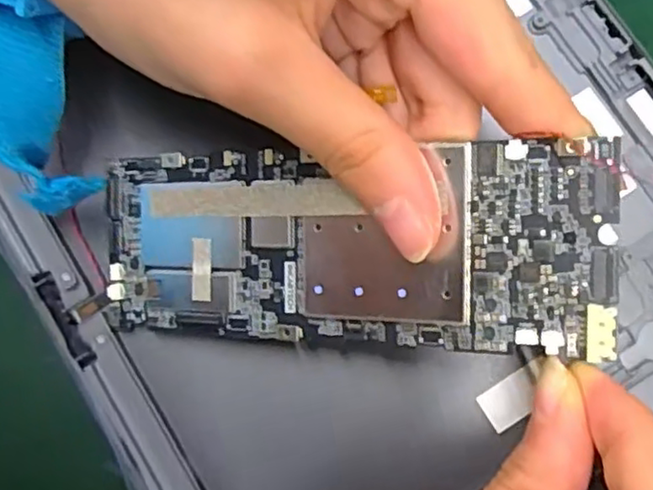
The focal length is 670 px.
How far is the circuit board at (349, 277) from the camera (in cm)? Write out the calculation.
Opposite edges: (110, 239), (616, 252)
Real size ≈ 11.6 cm
Size in pixels = √((616 - 110)² + (252 - 239)²) = 506 px
Distance from the camera = focal length × real size / size in pixels = 670 × 11.6 / 506 = 15.4 cm
